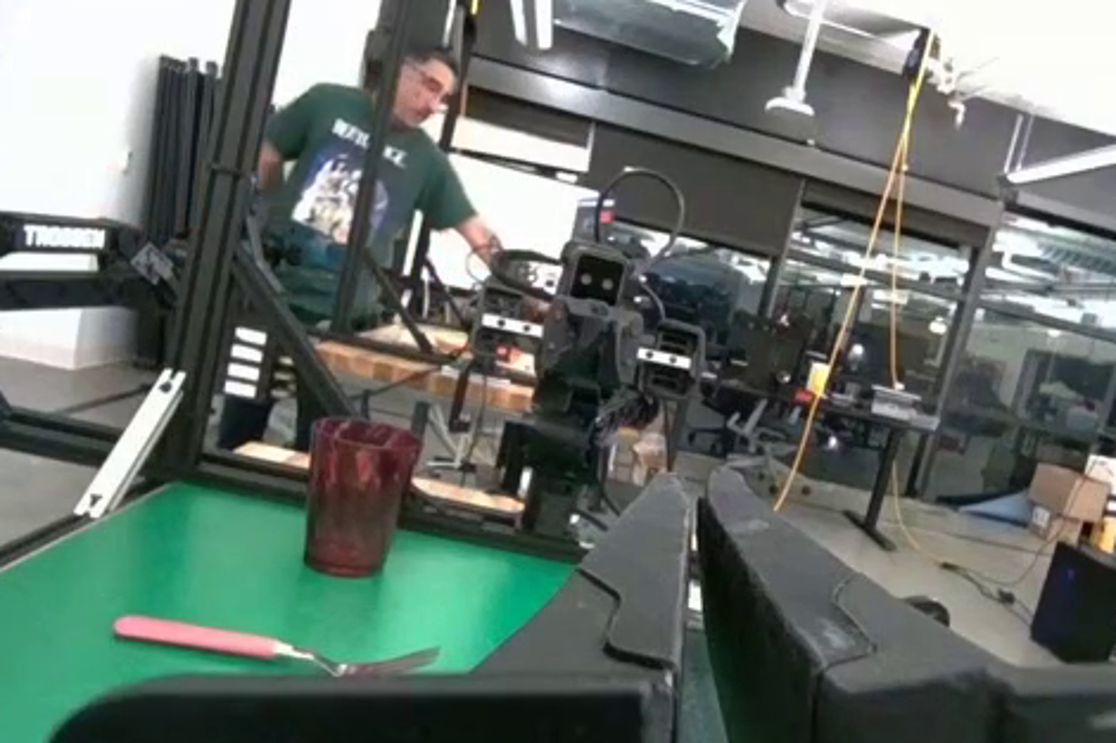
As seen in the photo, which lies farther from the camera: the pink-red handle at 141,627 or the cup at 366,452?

the cup

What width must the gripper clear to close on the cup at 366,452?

around 7.0 centimetres

